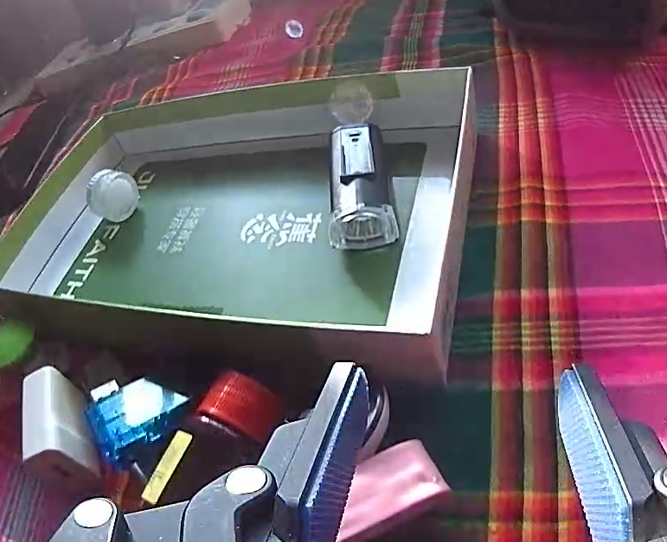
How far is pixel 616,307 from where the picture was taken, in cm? about 17.0 cm
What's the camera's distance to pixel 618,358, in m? about 0.158 m
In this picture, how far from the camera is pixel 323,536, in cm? about 8.0 cm
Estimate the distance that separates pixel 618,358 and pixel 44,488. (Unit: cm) about 23.6 cm
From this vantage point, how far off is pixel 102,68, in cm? about 47.6 cm
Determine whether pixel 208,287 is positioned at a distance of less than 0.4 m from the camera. yes
